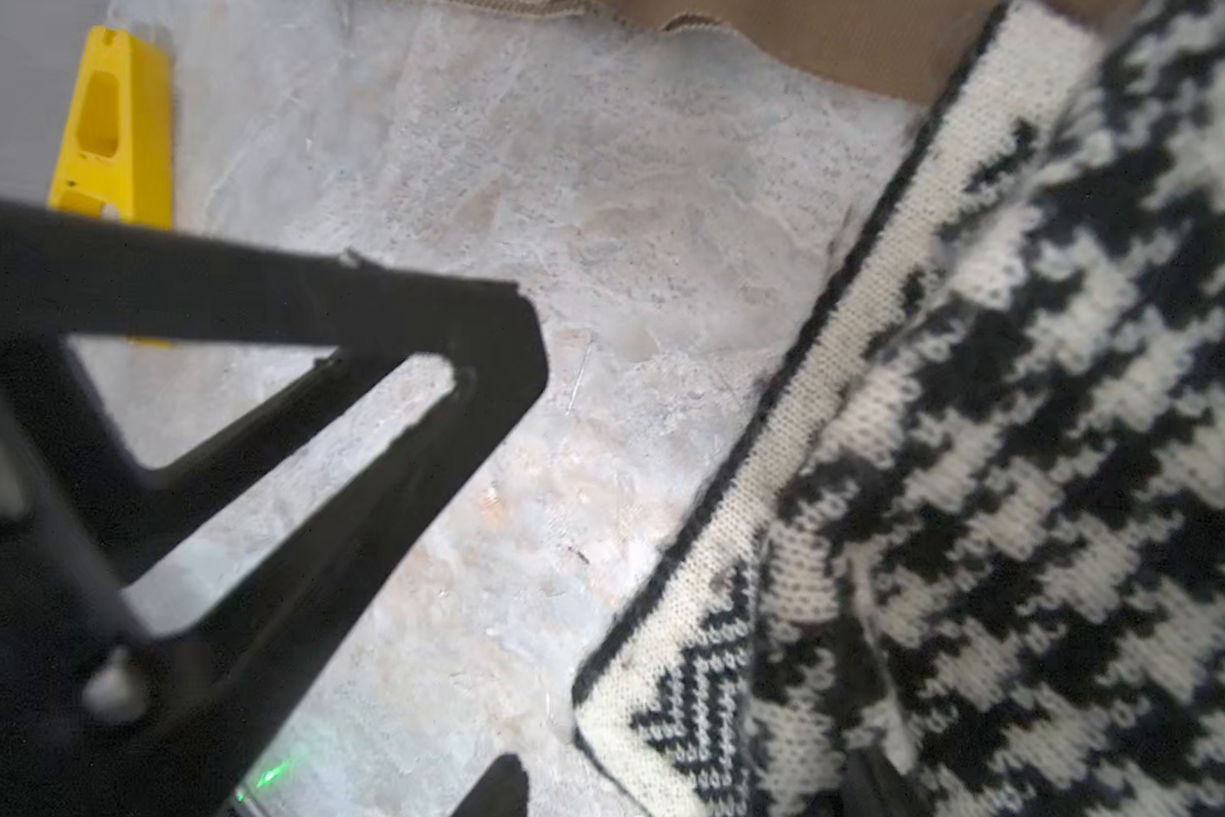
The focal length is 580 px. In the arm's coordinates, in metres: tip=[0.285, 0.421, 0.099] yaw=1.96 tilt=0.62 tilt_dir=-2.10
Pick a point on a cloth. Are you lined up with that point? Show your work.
Cloth: at (1113, 538)
Going straight down, the gripper lands at: (808, 621)
Offset right in the picture ≈ 0.065 m
Offset up in the picture ≈ 0.033 m
Picture right, in the arm's axes = (cos(yaw), sin(yaw)) = (cos(1.96), sin(1.96)) = (-0.379, 0.925)
Picture up, in the arm's axes = (-sin(yaw), cos(yaw)) = (-0.925, -0.379)
Move = offset right · picture right + offset up · picture up = 0.065 · (-0.379, 0.925) + 0.033 · (-0.925, -0.379) = (-0.055, 0.048) m
Goal = tip + move = (0.285, 0.421) + (-0.055, 0.048) = (0.230, 0.469) m
Distance to move = √((-0.055)² + 0.048²) = 0.073 m
Lined up (within 0.02 m)? 0.073 ≥ 0.02, so no
